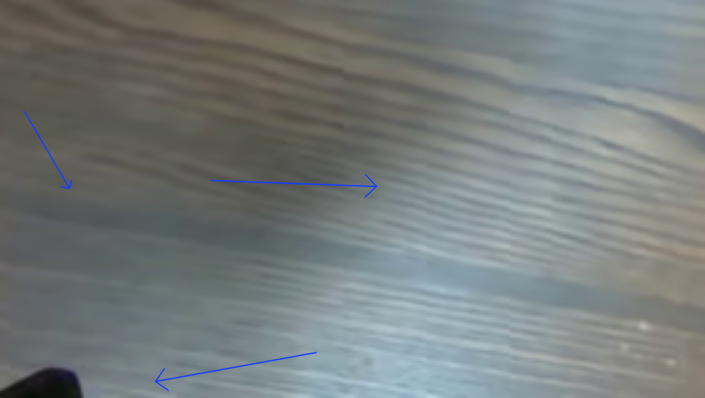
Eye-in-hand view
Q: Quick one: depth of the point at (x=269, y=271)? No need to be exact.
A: Somewhere near 0.30 meters.
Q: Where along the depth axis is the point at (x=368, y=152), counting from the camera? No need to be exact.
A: About 0.28 meters.
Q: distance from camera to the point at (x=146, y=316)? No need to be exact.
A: Approximately 0.31 meters.
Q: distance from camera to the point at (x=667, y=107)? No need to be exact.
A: 0.27 meters, roughly.
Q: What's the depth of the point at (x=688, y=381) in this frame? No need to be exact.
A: About 0.31 meters.
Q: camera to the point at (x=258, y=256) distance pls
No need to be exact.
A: Around 0.30 meters.
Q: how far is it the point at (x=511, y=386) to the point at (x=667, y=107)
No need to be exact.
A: It comes to 0.12 meters.
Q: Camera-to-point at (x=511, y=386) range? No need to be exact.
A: It's 0.31 meters away.
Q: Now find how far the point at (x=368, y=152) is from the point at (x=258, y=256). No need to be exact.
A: Approximately 0.05 meters.
